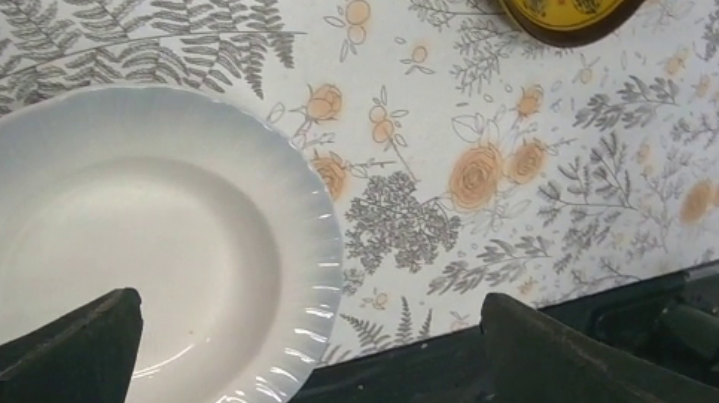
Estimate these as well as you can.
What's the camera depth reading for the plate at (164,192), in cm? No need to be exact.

24 cm.

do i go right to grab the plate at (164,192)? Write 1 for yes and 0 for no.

0

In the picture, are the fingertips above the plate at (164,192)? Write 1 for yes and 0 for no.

0.

